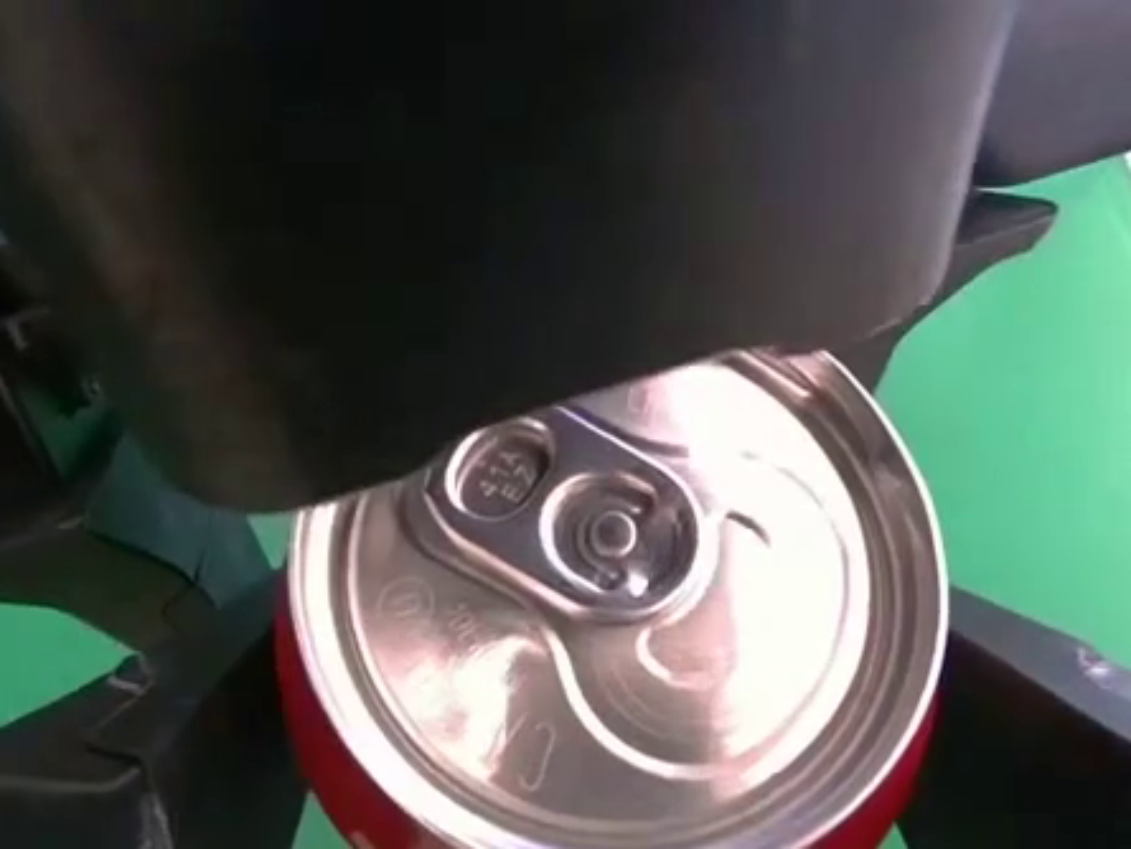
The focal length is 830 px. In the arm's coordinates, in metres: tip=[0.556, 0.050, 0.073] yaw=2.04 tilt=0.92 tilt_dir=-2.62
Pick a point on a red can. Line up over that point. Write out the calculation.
Red can: at (608, 667)
Spot straight below the gripper: (602, 596)
Error right in the image: about -0.001 m
Error up in the image: about -0.017 m
Image right, in the arm's axes = (cos(yaw), sin(yaw)) = (cos(2.04), sin(2.04)) = (-0.452, 0.892)
Image up, in the arm's axes = (-sin(yaw), cos(yaw)) = (-0.892, -0.452)
Move = error right * image right + error up * image up = -0.001 * (-0.452, 0.892) + (-0.017) * (-0.892, -0.452) = (0.016, 0.007) m
Target = tip + move = (0.556, 0.050) + (0.016, 0.007) = (0.572, 0.057) m
Length of the move = sqrt(0.016^2 + 0.007^2) = 0.017 m
Lined up before moving (within 0.02 m)? 0.017 < 0.02, so yes
